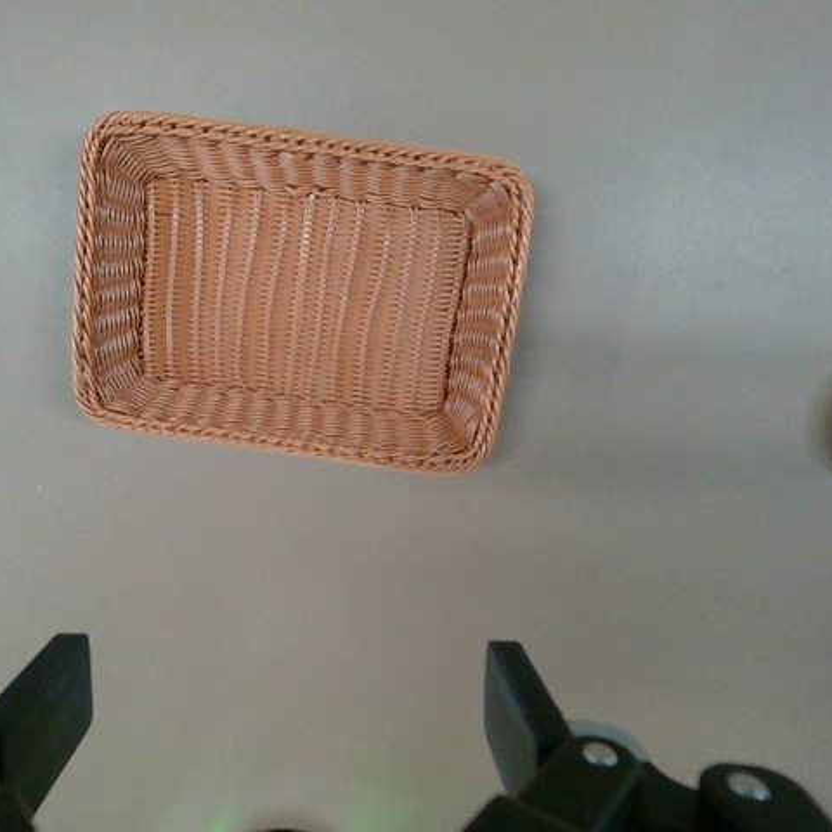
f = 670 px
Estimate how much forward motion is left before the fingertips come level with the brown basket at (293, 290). 0.41 m in the pointing direction.
